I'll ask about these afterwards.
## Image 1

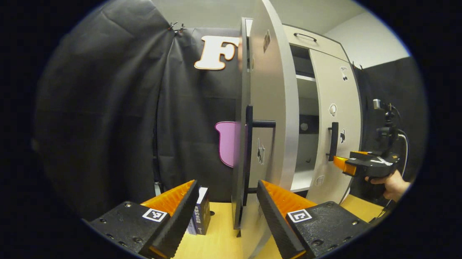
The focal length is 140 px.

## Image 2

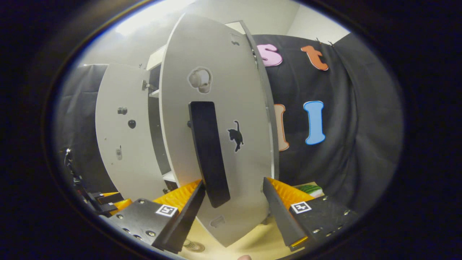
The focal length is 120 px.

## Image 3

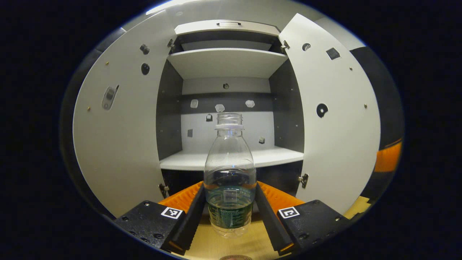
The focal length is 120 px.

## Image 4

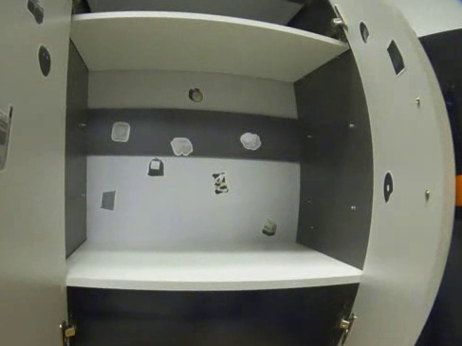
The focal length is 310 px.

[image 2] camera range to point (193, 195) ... 102 mm
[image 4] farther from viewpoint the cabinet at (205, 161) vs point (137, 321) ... the cabinet at (205, 161)
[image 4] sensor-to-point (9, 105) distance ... 186 mm
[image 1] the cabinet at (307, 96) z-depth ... 629 mm
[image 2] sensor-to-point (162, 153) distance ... 491 mm
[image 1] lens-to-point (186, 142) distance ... 687 mm
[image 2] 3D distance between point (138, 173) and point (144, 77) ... 484 mm
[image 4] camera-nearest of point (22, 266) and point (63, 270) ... point (22, 266)
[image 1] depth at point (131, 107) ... 436 mm
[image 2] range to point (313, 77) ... 494 mm
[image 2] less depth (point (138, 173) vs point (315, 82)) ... point (138, 173)
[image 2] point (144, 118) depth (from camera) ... 396 mm
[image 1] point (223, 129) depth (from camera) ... 712 mm
